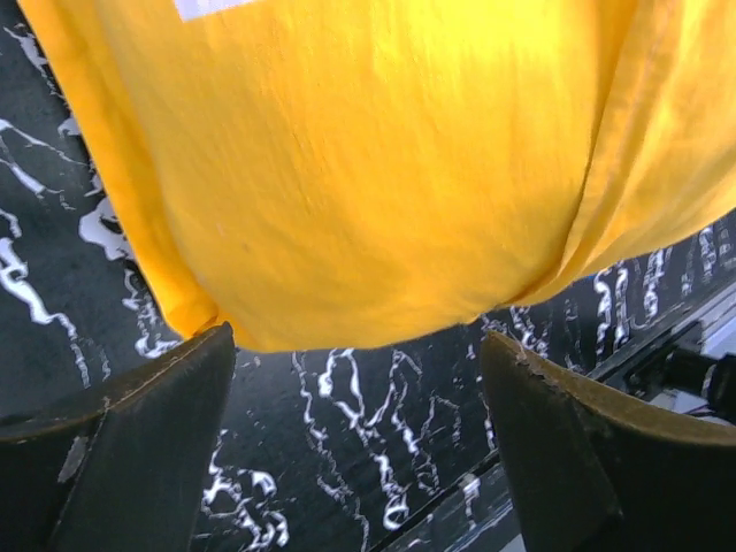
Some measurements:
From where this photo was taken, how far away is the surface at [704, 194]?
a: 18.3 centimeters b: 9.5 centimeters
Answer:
a
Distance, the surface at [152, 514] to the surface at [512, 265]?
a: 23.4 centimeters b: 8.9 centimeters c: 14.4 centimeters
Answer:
c
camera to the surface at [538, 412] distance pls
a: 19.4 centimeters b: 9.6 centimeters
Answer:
b
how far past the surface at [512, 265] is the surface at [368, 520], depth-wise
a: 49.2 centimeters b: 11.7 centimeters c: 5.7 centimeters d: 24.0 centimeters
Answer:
d
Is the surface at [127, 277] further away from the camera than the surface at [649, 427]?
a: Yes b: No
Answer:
a
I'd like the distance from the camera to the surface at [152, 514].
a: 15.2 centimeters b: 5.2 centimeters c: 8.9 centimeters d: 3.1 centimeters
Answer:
c
